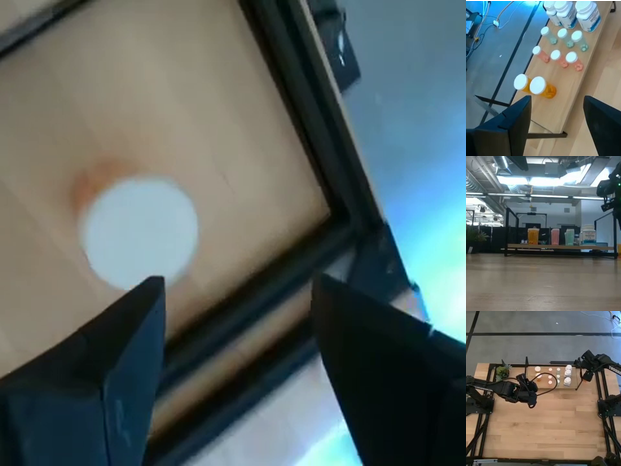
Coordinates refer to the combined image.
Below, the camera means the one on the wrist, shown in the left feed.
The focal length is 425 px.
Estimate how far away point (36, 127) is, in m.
0.20
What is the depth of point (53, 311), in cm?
22.8
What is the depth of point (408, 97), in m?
1.38
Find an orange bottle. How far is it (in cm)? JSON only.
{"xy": [138, 229], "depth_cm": 15.5}
